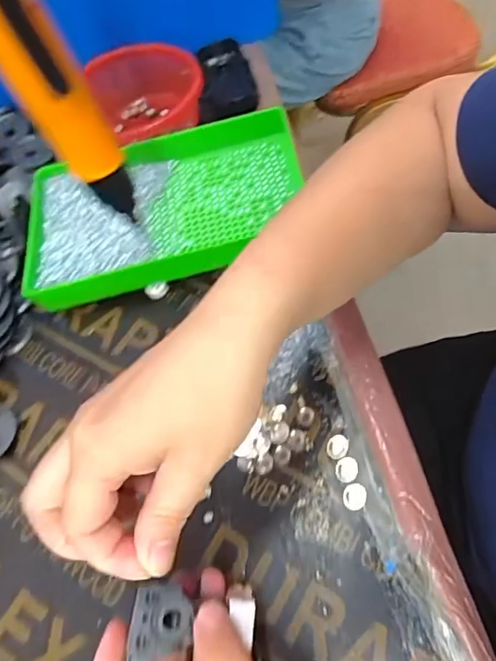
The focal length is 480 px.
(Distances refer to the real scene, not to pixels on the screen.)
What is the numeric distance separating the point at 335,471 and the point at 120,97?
483mm

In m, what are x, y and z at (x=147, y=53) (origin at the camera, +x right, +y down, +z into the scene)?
(-0.102, -0.294, 0.516)

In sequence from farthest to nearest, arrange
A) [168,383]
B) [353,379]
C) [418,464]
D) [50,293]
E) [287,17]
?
[287,17]
[50,293]
[353,379]
[418,464]
[168,383]

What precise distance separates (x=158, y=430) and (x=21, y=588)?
0.717ft

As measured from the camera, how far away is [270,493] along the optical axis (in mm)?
342

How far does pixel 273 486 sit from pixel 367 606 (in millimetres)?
95

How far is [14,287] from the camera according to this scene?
1.512 ft

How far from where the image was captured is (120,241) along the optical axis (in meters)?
0.444

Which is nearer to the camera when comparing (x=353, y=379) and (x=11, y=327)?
(x=353, y=379)

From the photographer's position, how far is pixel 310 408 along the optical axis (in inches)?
14.21

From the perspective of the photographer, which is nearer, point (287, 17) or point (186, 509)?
point (186, 509)

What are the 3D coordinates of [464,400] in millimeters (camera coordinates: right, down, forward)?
(242, 77, 504)

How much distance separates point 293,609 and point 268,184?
1.123 feet

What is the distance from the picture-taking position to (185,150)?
0.480m

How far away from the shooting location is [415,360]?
53.8 cm

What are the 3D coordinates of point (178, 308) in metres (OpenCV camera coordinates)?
(-0.057, -0.020, 0.434)

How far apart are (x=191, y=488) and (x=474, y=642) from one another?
20.0 centimetres

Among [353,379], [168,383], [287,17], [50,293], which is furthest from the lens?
[287,17]

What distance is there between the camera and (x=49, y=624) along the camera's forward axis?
13.38 inches

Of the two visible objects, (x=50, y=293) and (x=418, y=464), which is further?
(x=50, y=293)

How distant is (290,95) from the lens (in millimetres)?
902

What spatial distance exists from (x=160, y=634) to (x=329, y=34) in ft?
2.913

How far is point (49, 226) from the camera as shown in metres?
0.474
